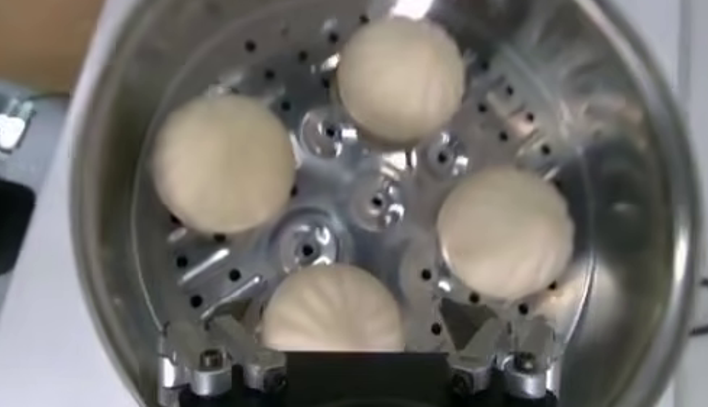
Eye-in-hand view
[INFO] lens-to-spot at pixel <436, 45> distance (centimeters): 26
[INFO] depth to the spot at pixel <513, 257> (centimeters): 25
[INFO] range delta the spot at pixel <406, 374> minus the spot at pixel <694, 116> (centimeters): -35
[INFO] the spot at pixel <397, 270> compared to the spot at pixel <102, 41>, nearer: spot at pixel <397, 270>
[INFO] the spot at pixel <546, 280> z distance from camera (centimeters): 26
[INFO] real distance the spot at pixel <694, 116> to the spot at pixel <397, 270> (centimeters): 42
